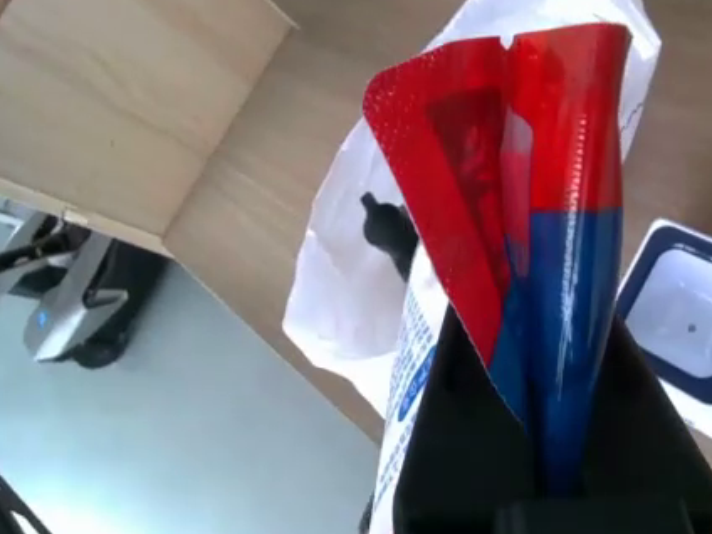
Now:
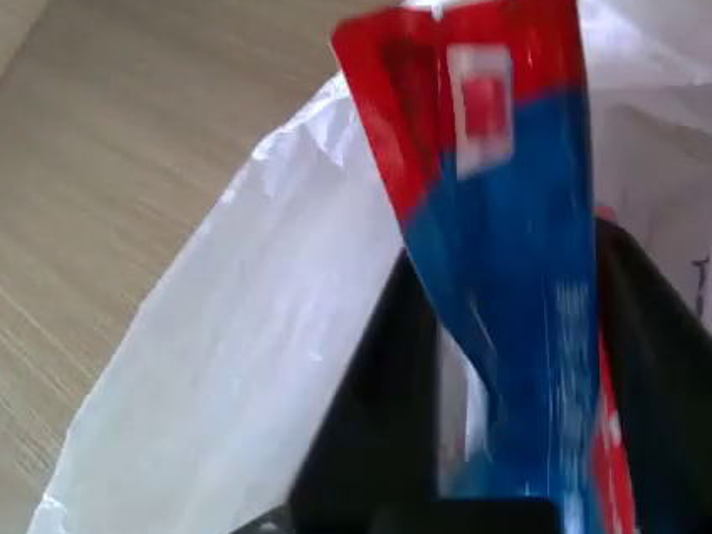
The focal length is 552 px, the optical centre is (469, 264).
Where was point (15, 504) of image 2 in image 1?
[275, 285]
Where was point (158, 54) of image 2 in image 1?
[345, 62]
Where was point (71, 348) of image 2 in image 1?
[301, 210]
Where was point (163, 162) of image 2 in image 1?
[348, 115]
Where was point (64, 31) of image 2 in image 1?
[292, 54]
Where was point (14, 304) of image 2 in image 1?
[270, 194]
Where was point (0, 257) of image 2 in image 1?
[261, 172]
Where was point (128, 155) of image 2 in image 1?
[329, 114]
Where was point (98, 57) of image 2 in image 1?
[311, 66]
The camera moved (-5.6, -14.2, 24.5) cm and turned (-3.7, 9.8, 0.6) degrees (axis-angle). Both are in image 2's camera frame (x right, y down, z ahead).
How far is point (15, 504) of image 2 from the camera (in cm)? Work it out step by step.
Match in image 1: (275, 285)
Lens distortion: small
Corrected for the turn = (275, 285) rotated by (3.7, -9.8, -0.6) degrees = (161, 252)
Shift in y = 252 - 504 = -252 px
Pixels from centre = 252 - 264 = -12 px
Depth = (focal length * move down - pixels from centre * move ahead) / shift = (552 * (-14.2) - (-12) * 24.5) / (-252) = (-7838.4 - (-294)) / (-252) = -7544.4 / (-252) = 29.9 cm
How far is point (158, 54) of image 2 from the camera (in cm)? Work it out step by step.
Match in image 1: (345, 62)
Lens distortion: small
Corrected for the turn = (345, 62) rotated by (3.7, -9.8, -0.6) degrees = (233, 9)
Shift in x = 233 - 158 = 75 px
Pixels from centre = 233 - 469 = -236 px
Depth = (focal length * move right - pixels from centre * move ahead) / shift = (552 * (-5.6) - (-236) * 24.5) / 75 = (-3091.2 - (-5782)) / 75 = 2690.8 / 75 = 35.9 cm
